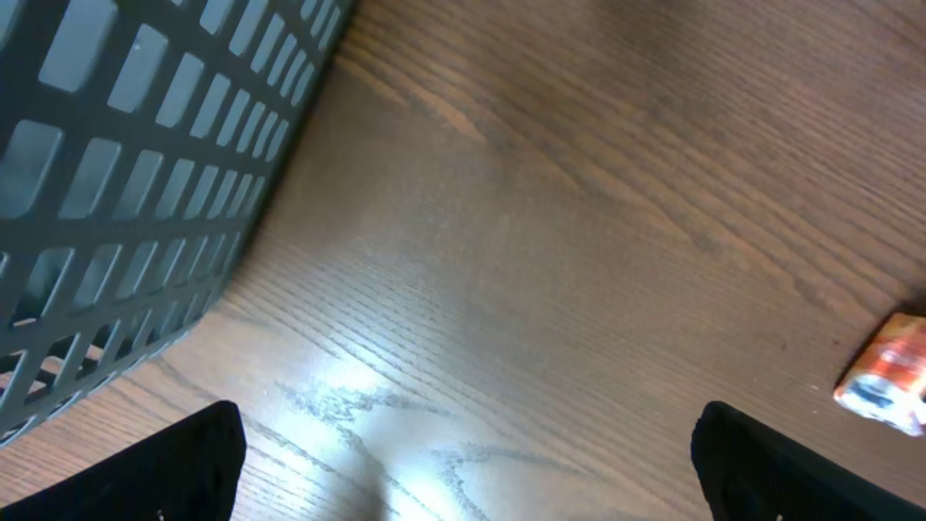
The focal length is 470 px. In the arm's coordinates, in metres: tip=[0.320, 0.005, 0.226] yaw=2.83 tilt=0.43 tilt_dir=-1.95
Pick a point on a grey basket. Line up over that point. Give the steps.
Grey basket: at (159, 87)
Where the gripper would land: (453, 299)
Gap right in the image ≈ -0.097 m
Gap up in the image ≈ 0.087 m
Image right, in the arm's axes = (cos(yaw), sin(yaw)) = (cos(2.83), sin(2.83)) = (-0.952, 0.307)
Image up, in the arm's axes = (-sin(yaw), cos(yaw)) = (-0.307, -0.952)
Move = gap right × image right + gap up × image up = -0.097 × (-0.952, 0.307) + 0.087 × (-0.307, -0.952) = (0.066, -0.113) m
Target = tip + move = (0.320, 0.005) + (0.066, -0.113) = (0.386, -0.108) m
Distance to move = √(0.066² + (-0.113)²) = 0.131 m
Already lined up (within 0.02 m)? 0.131 ≥ 0.02, so no
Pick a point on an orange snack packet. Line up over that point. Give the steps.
Orange snack packet: at (883, 385)
Where the gripper would land: (453, 299)
Gap right in the image ≈ 0.289 m
Gap up in the image ≈ -0.051 m
Image right, in the arm's axes = (cos(yaw), sin(yaw)) = (cos(2.83), sin(2.83)) = (-0.952, 0.307)
Image up, in the arm's axes = (-sin(yaw), cos(yaw)) = (-0.307, -0.952)
Move = gap right × image right + gap up × image up = 0.289 × (-0.952, 0.307) + (-0.051) × (-0.307, -0.952) = (-0.259, 0.137) m
Target = tip + move = (0.320, 0.005) + (-0.259, 0.137) = (0.061, 0.142) m
Distance to move = √((-0.259)² + 0.137²) = 0.293 m
Already lined up (within 0.02 m)? 0.293 ≥ 0.02, so no
